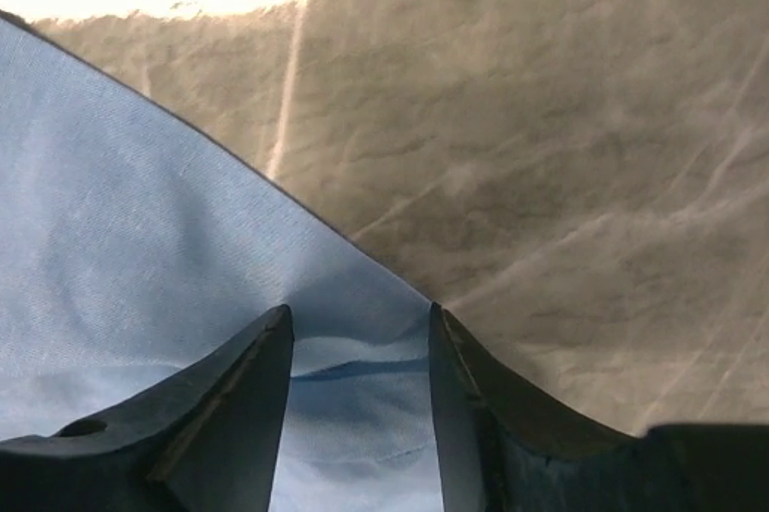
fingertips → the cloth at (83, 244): 7 cm.
